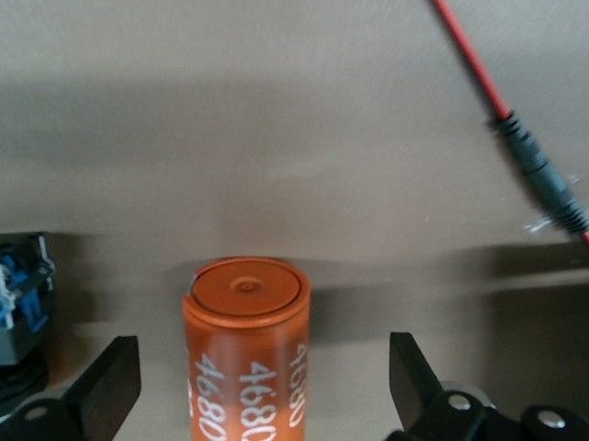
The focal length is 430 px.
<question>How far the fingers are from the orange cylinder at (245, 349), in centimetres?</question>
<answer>About 3.1 centimetres straight-line.</answer>
